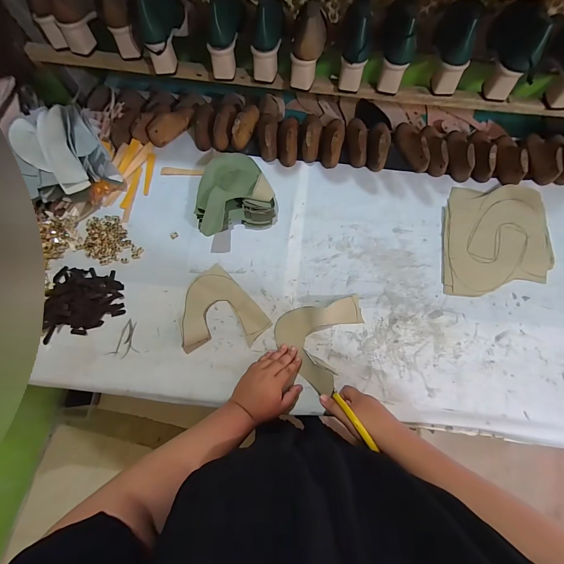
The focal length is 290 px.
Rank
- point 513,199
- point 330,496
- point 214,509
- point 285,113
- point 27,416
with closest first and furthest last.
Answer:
point 330,496
point 214,509
point 513,199
point 285,113
point 27,416

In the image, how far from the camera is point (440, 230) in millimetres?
647

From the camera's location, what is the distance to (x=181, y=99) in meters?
0.854

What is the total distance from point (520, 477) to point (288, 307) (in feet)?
4.582

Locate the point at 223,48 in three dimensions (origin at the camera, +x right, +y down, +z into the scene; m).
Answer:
(-0.120, -0.483, 0.606)

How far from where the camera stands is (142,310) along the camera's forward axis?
0.614m

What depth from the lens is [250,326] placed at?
0.592m

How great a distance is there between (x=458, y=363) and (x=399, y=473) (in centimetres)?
37.2

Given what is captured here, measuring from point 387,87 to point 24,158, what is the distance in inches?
30.95

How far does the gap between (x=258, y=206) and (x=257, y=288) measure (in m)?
0.175

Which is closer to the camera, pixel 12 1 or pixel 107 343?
pixel 107 343

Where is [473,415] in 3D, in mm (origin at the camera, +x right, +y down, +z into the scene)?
(346, 242, 528)

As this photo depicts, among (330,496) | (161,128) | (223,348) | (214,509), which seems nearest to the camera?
(330,496)

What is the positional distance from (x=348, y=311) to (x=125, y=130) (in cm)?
68.7

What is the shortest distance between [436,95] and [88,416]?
1.624 metres

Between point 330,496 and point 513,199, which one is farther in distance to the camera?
point 513,199

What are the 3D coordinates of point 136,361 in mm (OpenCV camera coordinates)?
(-288, 157, 579)

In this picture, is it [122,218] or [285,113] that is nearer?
[122,218]

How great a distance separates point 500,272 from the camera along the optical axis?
1.988ft

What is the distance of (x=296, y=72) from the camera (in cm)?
61.4

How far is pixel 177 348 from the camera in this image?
0.589 m

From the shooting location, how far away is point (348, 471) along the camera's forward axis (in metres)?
0.273

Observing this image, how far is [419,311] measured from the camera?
0.596 m
